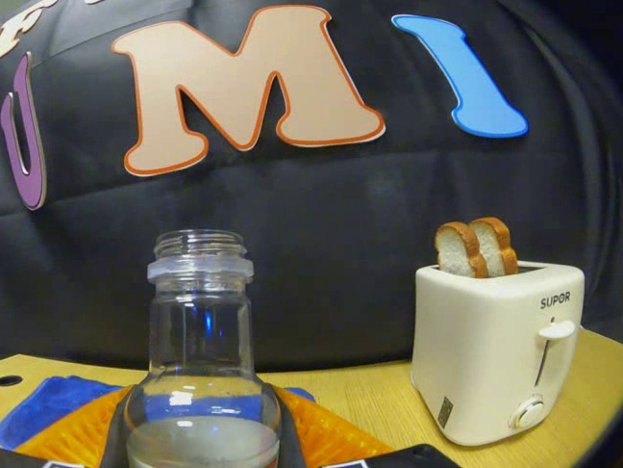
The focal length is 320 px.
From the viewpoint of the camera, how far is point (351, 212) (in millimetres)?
408

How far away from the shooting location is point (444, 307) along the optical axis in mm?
284

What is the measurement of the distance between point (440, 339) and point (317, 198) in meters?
0.246

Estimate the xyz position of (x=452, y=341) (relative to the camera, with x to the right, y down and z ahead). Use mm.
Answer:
(144, 106, 256)

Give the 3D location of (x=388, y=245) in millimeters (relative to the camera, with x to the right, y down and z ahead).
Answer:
(108, 15, 414)

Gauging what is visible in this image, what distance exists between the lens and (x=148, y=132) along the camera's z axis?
0.379 metres

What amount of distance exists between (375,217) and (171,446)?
0.379 meters

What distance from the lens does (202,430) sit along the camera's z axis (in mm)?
74

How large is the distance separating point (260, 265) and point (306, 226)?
86 millimetres

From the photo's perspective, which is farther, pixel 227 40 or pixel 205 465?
pixel 227 40

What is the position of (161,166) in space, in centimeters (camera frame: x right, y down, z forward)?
(-20.5, -11.4, 38.3)

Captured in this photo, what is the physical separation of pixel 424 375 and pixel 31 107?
678 mm

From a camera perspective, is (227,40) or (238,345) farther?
(227,40)

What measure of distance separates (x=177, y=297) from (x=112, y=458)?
0.224ft

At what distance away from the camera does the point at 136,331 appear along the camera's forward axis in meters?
0.413

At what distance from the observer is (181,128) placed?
38.1 centimetres

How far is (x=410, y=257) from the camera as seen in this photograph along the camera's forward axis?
41.6 cm

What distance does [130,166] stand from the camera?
38.1 centimetres

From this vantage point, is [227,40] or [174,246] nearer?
[174,246]

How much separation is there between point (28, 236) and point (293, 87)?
554 mm

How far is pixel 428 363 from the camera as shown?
31.6 cm
